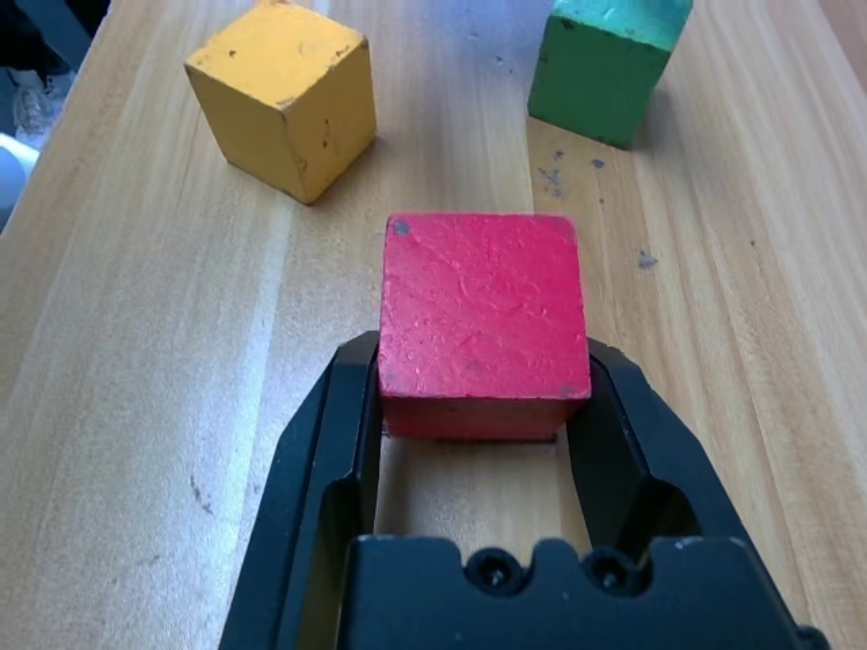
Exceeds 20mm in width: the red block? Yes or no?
Yes

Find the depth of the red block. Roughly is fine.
101mm

